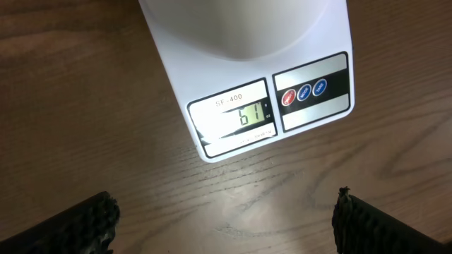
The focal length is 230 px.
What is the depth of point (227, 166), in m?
0.229
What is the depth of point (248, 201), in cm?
24.5
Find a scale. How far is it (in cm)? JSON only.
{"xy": [263, 92], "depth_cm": 19.1}
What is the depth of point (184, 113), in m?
0.186
